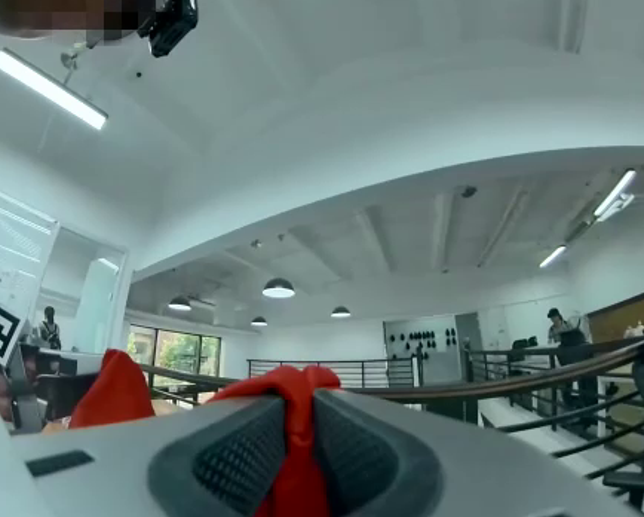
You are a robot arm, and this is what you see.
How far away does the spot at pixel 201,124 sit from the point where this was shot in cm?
around 248 cm
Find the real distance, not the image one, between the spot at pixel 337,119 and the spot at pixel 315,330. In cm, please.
around 648 cm
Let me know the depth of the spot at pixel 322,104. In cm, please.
around 219 cm
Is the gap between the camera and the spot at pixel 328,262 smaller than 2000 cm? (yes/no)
yes
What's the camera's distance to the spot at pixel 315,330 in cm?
around 727 cm
